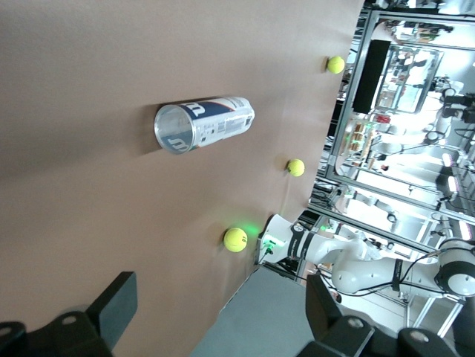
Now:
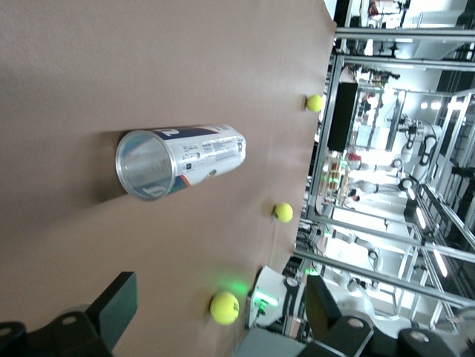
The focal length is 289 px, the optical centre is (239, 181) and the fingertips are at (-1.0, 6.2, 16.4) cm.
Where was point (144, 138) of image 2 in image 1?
[174, 111]
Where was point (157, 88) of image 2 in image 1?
[185, 66]
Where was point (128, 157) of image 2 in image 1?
[163, 123]
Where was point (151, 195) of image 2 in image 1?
[178, 151]
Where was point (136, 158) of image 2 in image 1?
[168, 124]
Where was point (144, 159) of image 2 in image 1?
[174, 125]
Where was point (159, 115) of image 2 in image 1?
[186, 88]
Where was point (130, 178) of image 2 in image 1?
[164, 137]
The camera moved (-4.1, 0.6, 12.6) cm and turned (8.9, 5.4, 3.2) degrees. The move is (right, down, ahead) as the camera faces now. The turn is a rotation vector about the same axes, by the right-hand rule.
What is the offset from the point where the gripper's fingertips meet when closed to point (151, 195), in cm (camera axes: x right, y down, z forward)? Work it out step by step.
In image 1: (178, 151)
Lens distortion: small
With the camera's turn undone = (178, 151) rotated by (-8.9, -5.4, -3.2) degrees = (149, 200)
Disparity in y = 200 - 195 = 5 px, too small to triangulate
Depth by eye ≈ 31.7 cm
Right of the camera ≈ -9.8 cm
Down from the camera ≈ 1.6 cm
Offset = (right, down, depth) - fingertips = (-9.8, 1.6, 31.7) - (-1.0, 6.2, 16.4) = (-8.8, -4.6, 15.3) cm
Between the fingers? no
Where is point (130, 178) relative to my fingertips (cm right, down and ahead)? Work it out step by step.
In image 1: (164, 137)
Lens distortion: small
With the camera's turn undone = (164, 137) rotated by (-8.9, -5.4, -3.2) degrees = (134, 187)
Disparity in y = 187 - 178 = 9 px, too small to triangulate
Depth by eye ≈ 32.1 cm
Right of the camera ≈ -12.3 cm
Down from the camera ≈ -0.3 cm
Offset = (right, down, depth) - fingertips = (-12.3, -0.3, 32.1) - (-1.0, 6.2, 16.4) = (-11.3, -6.5, 15.7) cm
Between the fingers? no
